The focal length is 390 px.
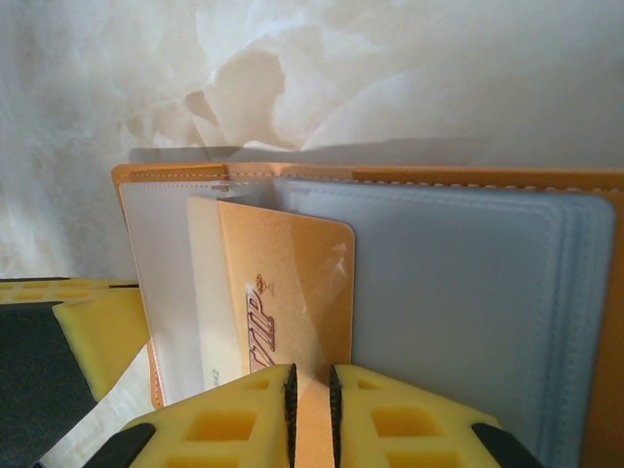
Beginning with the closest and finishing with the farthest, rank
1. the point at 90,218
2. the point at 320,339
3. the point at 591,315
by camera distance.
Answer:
1. the point at 591,315
2. the point at 320,339
3. the point at 90,218

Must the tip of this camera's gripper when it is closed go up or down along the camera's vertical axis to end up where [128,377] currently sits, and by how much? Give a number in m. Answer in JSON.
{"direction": "down", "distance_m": 0.036}

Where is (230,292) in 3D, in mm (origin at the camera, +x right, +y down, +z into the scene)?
(-24, 16, 111)

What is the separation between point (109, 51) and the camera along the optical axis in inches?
5.42

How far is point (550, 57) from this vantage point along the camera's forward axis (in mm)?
65

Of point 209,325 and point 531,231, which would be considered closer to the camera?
point 531,231

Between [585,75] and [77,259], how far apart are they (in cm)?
21.7

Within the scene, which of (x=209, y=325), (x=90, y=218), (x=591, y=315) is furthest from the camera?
(x=90, y=218)

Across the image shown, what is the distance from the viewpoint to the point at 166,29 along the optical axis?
118 mm

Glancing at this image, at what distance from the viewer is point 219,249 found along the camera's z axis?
110 millimetres

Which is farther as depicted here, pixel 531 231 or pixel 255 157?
pixel 255 157

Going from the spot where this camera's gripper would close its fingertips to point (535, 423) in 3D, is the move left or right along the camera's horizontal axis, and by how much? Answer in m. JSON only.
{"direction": "right", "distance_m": 0.039}

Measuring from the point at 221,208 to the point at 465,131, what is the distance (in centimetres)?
6.5

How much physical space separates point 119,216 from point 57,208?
2.43 inches

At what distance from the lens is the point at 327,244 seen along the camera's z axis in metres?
0.09

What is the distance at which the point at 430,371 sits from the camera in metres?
0.08

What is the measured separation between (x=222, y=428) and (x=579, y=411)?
2.47 inches

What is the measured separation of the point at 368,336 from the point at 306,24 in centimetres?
7.3

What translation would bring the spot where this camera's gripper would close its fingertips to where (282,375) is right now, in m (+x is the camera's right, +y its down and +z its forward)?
(-0.007, -0.006, -0.011)

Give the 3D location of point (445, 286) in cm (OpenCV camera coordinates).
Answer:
(2.5, 0.9, 7.1)

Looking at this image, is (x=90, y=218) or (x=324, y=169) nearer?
(x=324, y=169)

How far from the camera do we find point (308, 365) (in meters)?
0.10

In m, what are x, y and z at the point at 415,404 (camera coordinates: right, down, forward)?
(0.019, 0.030, 0.070)

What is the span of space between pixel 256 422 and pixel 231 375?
58 millimetres

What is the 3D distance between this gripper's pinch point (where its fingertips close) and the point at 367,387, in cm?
1.8

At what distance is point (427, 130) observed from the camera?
0.08 meters

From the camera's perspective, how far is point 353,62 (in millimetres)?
85
